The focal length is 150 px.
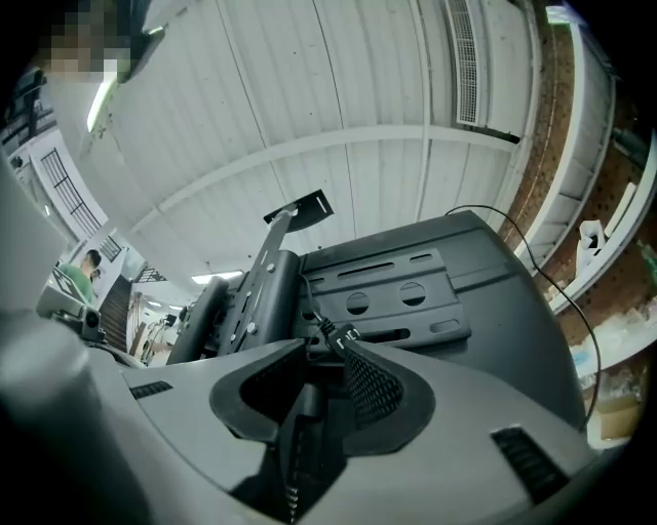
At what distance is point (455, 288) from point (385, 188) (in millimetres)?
1523

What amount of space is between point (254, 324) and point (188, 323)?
0.22 meters

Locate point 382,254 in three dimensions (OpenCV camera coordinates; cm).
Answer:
(13.3, -1.7, 35.2)

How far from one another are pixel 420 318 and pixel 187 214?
2700mm

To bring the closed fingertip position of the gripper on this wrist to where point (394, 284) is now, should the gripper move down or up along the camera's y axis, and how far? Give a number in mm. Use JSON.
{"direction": "up", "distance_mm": 25}

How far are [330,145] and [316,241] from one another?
119.6cm

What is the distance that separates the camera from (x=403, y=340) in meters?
0.14

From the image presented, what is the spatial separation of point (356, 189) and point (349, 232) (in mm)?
566

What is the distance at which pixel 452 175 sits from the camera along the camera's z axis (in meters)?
1.24

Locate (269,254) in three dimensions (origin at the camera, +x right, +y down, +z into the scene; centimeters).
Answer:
(-13.1, -1.7, 35.4)

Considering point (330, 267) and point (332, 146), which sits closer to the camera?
point (330, 267)

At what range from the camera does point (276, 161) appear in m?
1.32

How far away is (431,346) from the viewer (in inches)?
5.06

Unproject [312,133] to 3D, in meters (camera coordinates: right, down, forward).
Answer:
(-0.111, -1.117, 1.134)

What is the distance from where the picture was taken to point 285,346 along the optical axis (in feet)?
0.31

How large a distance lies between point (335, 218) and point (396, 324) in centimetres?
173.0

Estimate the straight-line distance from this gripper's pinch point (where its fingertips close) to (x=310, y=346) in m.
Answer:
0.09

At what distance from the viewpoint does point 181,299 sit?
4142mm

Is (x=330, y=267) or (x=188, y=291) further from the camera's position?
(x=188, y=291)

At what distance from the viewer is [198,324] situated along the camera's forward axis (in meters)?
0.25

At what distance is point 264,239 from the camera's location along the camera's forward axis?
2088 millimetres

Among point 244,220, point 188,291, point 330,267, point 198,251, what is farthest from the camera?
point 188,291

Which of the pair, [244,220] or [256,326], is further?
[244,220]

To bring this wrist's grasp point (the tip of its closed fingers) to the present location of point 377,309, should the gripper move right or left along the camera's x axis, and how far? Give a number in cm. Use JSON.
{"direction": "right", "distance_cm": 6.8}

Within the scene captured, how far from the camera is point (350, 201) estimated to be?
5.260 ft

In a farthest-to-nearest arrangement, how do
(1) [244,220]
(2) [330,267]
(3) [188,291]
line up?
1. (3) [188,291]
2. (1) [244,220]
3. (2) [330,267]

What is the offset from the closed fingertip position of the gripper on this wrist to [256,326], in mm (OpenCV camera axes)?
(-72, 21, 56)
